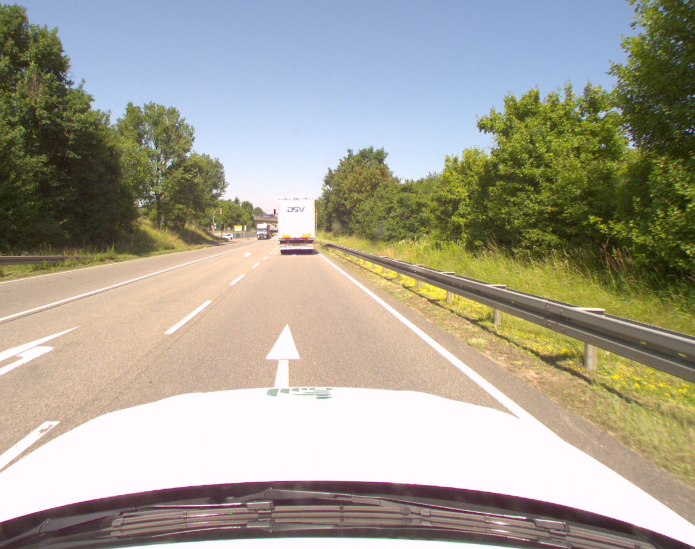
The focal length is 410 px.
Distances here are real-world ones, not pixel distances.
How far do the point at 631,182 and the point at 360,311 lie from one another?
5.85m

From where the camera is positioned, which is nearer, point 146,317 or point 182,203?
point 146,317

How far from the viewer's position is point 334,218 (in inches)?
2681

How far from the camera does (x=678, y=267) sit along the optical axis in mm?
7384

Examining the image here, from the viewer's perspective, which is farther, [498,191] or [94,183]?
[94,183]

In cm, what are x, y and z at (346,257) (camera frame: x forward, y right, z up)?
(2399, -23, 100)

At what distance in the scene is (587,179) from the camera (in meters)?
10.4

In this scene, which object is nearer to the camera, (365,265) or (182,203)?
(365,265)

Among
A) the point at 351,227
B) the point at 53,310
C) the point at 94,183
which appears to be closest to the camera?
the point at 53,310

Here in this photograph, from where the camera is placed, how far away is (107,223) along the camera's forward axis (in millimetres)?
25877

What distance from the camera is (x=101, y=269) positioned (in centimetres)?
1681

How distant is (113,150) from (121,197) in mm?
4702

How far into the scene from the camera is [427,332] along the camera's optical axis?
21.2ft

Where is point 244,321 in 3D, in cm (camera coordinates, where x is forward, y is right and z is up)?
(696, -181, -80)

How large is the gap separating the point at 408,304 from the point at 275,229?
2026 centimetres

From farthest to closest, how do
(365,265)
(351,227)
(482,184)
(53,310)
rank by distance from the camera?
(351,227), (365,265), (482,184), (53,310)

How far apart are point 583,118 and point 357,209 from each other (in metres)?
34.0

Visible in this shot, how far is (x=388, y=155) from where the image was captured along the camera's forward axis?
54.5 metres

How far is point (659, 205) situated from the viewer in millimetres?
7582

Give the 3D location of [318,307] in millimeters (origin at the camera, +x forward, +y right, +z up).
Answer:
(8401, -643, -651)

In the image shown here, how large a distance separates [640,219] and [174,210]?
4478cm

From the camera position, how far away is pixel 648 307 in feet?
24.1

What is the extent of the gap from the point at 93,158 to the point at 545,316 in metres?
24.6
